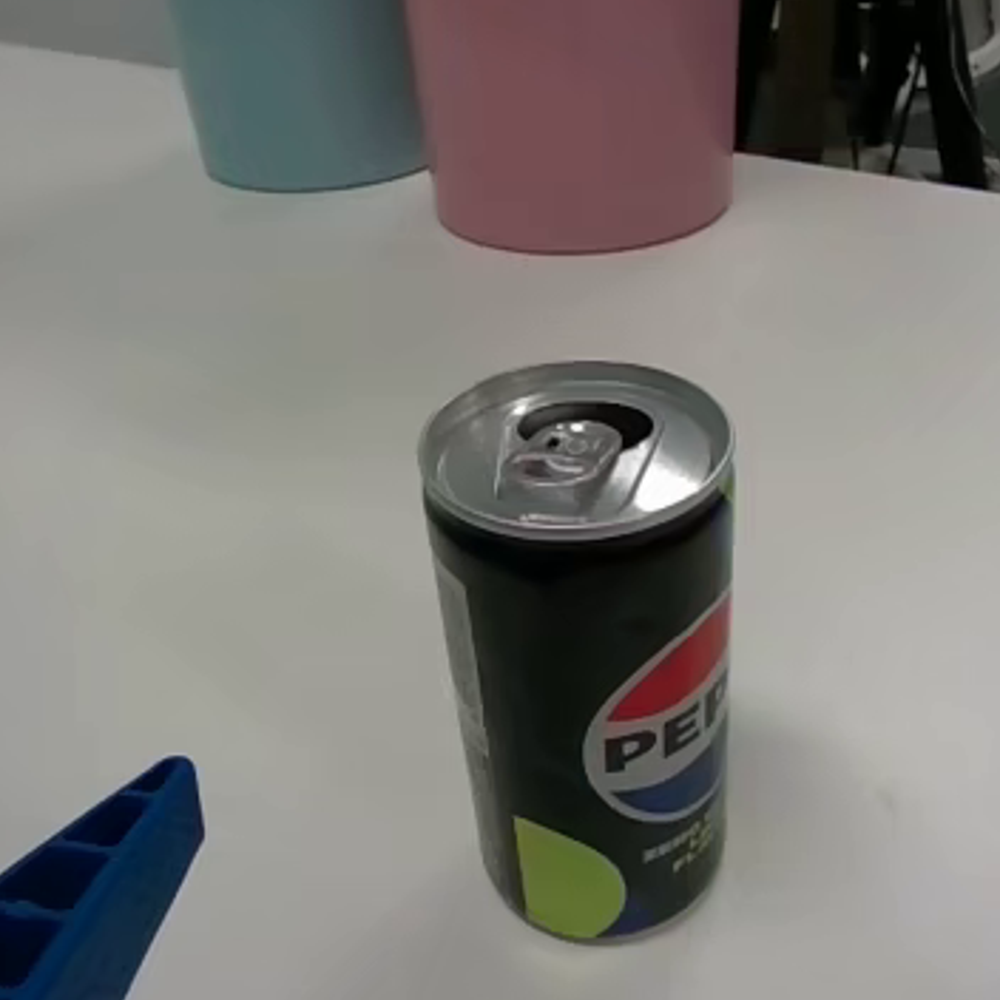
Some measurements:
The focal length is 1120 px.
the can len	11 centimetres
the can real width	5 centimetres
depth to the can	17 centimetres
